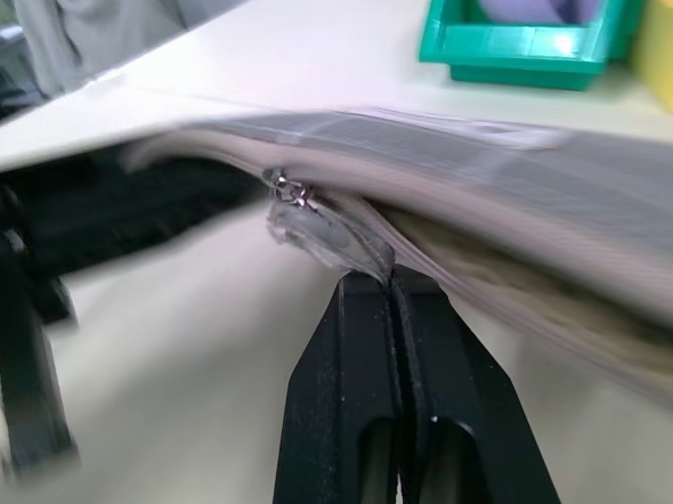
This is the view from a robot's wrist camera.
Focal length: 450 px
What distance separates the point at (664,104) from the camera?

26.4cm

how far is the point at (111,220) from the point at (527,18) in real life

30.5cm

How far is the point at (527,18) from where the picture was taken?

30.4cm

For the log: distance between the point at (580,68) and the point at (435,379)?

27.9cm

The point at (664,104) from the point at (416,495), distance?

29.7cm

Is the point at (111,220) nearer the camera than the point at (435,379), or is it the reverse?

The point at (435,379)

